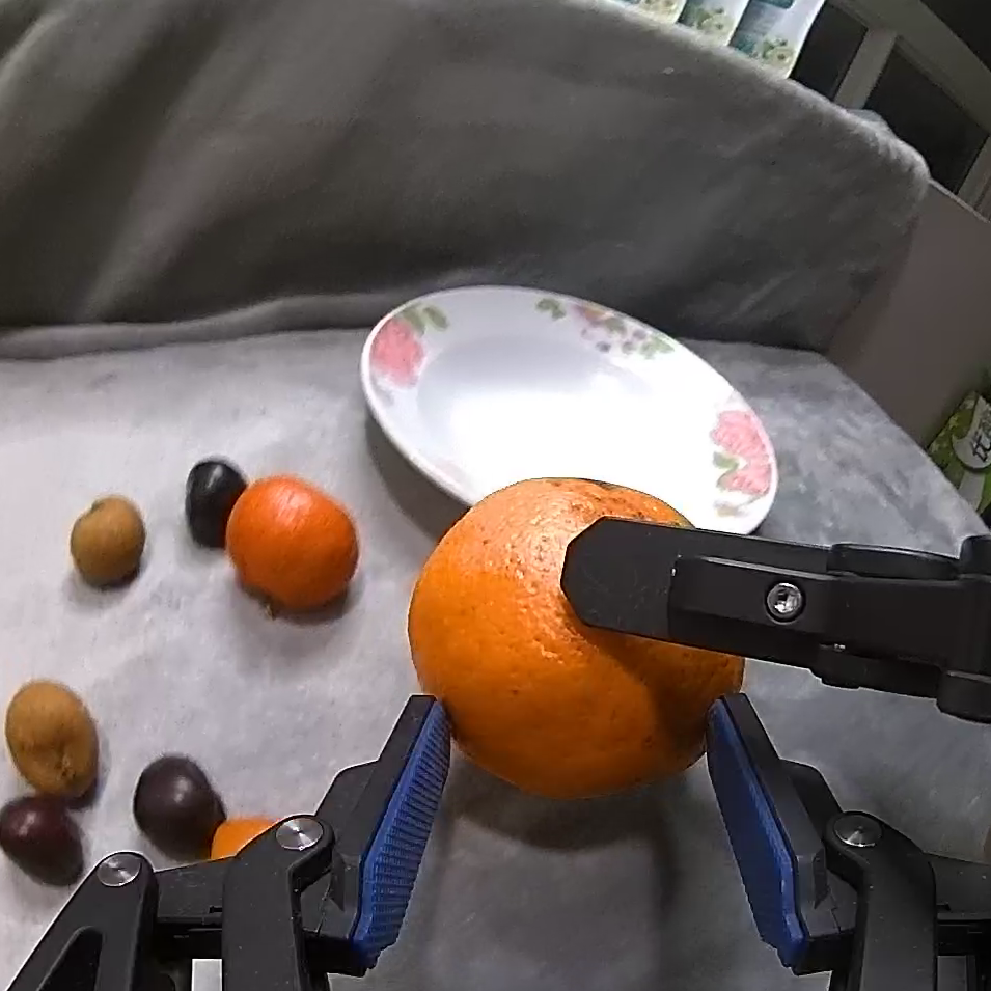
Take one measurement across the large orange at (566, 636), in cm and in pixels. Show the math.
Real size: about 6.4 cm
Endpoints: (507, 488), (627, 786)
Apparent size = sqrt((627 - 507)^2 + (786 - 488)^2) = 321 px
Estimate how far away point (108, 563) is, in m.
0.152
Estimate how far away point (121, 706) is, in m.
0.137
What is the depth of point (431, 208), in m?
0.272
